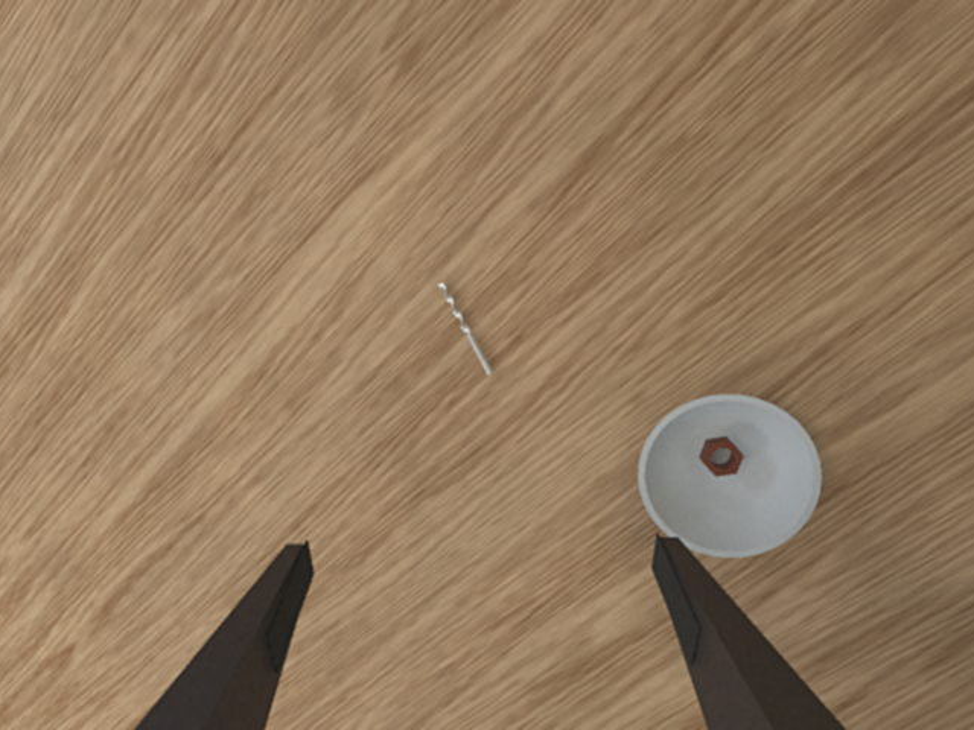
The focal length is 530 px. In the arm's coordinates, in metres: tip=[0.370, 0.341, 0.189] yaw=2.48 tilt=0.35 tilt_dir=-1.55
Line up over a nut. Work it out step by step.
Nut: at (726, 466)
Going straight down, the gripper lands at: (544, 414)
Error right in the picture: about 0.086 m
Error up in the picture: about -0.019 m
Picture right, in the arm's axes = (cos(yaw), sin(yaw)) = (cos(2.48), sin(2.48)) = (-0.789, 0.614)
Picture up, in the arm's axes = (-sin(yaw), cos(yaw)) = (-0.614, -0.789)
Move = error right * picture right + error up * picture up = 0.086 * (-0.789, 0.614) + (-0.019) * (-0.614, -0.789) = (-0.056, 0.068) m
Goal = tip + move = (0.370, 0.341) + (-0.056, 0.068) = (0.314, 0.409) m
Distance to move = sqrt((-0.056)^2 + 0.068^2) = 0.088 m
Lined up before the move (within 0.02 m)? 0.088 >= 0.02, so no
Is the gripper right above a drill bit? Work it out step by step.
Drill bit: at (467, 332)
Going straight down, the gripper lands at: (544, 414)
Error right in the picture: about -0.039 m
Error up in the picture: about 0.043 m
Picture right, in the arm's axes = (cos(yaw), sin(yaw)) = (cos(2.48), sin(2.48)) = (-0.789, 0.614)
Picture up, in the arm's axes = (-sin(yaw), cos(yaw)) = (-0.614, -0.789)
Move = error right * picture right + error up * picture up = -0.039 * (-0.789, 0.614) + 0.043 * (-0.614, -0.789) = (0.004, -0.058) m
Goal = tip + move = (0.370, 0.341) + (0.004, -0.058) = (0.374, 0.283) m
Distance to move = sqrt(0.004^2 + (-0.058)^2) = 0.058 m
Lined up (within 0.02 m)? 0.058 >= 0.02, so no
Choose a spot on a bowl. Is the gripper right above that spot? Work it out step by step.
Bowl: at (737, 499)
Going straight down, the gripper lands at: (544, 414)
Error right in the picture: about 0.093 m
Error up in the picture: about -0.038 m
Picture right, in the arm's axes = (cos(yaw), sin(yaw)) = (cos(2.48), sin(2.48)) = (-0.789, 0.614)
Picture up, in the arm's axes = (-sin(yaw), cos(yaw)) = (-0.614, -0.789)
Move = error right * picture right + error up * picture up = 0.093 * (-0.789, 0.614) + (-0.038) * (-0.614, -0.789) = (-0.050, 0.087) m
Goal = tip + move = (0.370, 0.341) + (-0.050, 0.087) = (0.320, 0.428) m
Distance to move = sqrt((-0.050)^2 + 0.087^2) = 0.100 m
Lined up (within 0.02 m)? 0.100 >= 0.02, so no
